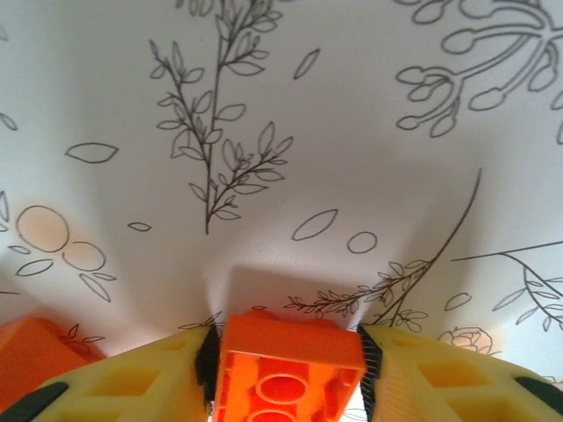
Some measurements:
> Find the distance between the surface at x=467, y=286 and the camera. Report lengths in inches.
around 3.1in
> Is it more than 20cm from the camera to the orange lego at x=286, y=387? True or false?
false
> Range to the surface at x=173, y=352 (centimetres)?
around 7.4cm
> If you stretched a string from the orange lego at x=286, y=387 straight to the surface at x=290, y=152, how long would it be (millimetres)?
around 58mm
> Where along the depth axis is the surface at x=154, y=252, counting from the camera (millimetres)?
around 77mm
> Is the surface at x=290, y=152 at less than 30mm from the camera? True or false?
false
